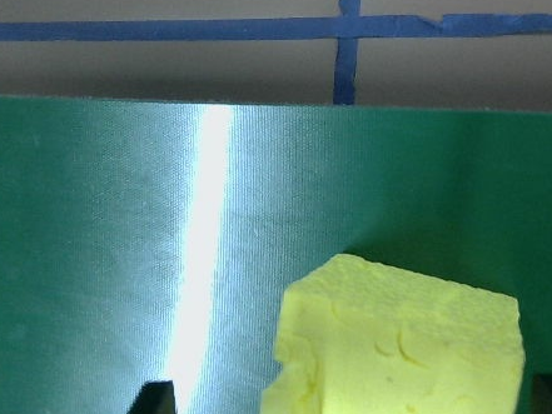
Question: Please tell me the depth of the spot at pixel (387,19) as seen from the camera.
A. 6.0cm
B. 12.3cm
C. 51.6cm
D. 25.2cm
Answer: D. 25.2cm

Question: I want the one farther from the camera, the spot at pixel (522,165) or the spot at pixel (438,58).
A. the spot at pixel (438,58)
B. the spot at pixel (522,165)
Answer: A. the spot at pixel (438,58)

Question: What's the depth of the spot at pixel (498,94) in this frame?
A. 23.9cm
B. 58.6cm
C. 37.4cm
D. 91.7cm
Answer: A. 23.9cm

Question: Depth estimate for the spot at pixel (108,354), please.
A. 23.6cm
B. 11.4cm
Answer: A. 23.6cm

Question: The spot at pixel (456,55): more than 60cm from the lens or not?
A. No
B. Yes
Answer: A. No

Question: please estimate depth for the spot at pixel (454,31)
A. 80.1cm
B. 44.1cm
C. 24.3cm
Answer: C. 24.3cm

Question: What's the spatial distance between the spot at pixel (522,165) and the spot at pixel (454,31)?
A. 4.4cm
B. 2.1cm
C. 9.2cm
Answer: C. 9.2cm

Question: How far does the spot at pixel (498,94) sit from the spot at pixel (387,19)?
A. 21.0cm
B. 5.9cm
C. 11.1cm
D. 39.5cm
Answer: B. 5.9cm

